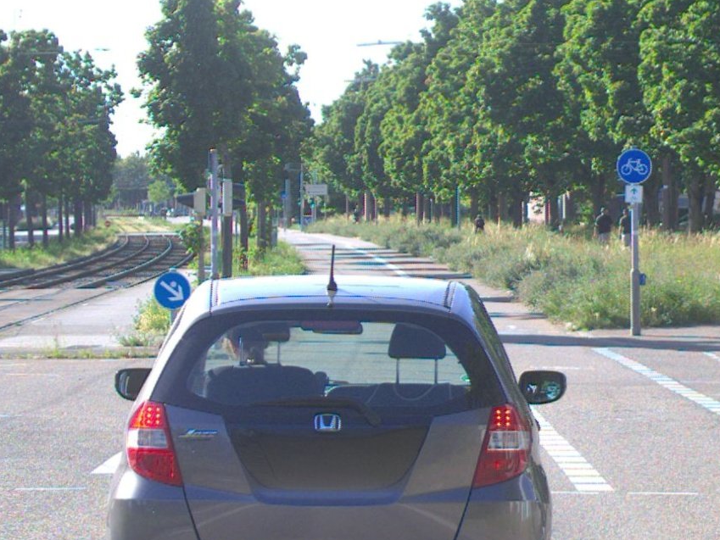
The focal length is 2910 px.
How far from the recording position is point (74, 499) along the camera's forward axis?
62.9ft

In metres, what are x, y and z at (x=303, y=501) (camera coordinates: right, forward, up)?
(-0.20, 10.28, -0.81)

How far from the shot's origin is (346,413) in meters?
10.3

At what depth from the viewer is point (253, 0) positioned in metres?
55.9

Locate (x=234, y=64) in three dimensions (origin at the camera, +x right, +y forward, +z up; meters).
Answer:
(-2.35, 54.78, 3.85)

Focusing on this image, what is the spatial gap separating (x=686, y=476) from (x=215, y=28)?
34.2m

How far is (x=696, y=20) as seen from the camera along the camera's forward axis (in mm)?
76222

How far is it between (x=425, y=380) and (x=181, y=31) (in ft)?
146

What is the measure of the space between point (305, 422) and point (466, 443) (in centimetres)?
58

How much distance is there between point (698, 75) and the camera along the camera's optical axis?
75788 mm

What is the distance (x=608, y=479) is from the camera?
21238 mm

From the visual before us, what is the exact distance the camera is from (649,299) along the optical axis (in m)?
52.8

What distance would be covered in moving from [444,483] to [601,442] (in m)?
15.0

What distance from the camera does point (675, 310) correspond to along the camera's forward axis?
5246 centimetres

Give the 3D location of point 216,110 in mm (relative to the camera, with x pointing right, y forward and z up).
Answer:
(-2713, 55079, 2998)

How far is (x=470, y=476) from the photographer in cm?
1030
